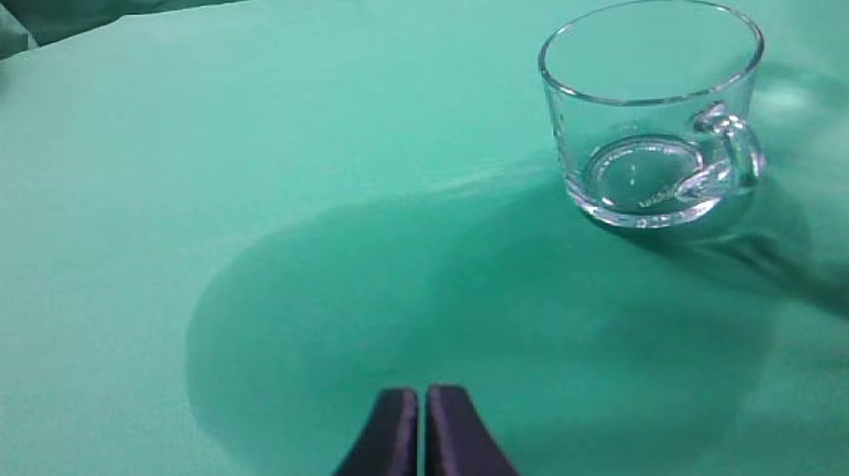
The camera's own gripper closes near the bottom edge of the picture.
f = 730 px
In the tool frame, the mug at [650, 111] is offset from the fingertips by 9.1 centimetres right, 2.3 centimetres up and 19.1 centimetres forward.
